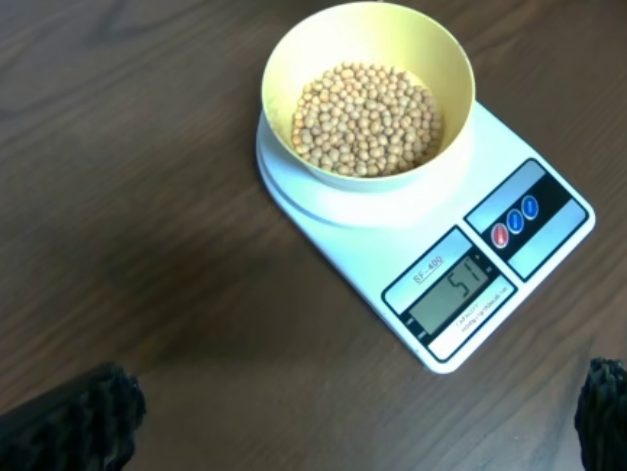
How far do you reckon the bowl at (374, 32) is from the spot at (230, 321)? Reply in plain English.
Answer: Estimated: 203 mm.
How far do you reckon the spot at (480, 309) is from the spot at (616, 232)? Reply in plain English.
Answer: Estimated: 117 mm.
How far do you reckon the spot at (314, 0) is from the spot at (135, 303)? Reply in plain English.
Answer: Estimated: 279 mm.
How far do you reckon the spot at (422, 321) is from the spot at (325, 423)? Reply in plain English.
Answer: Estimated: 82 mm.
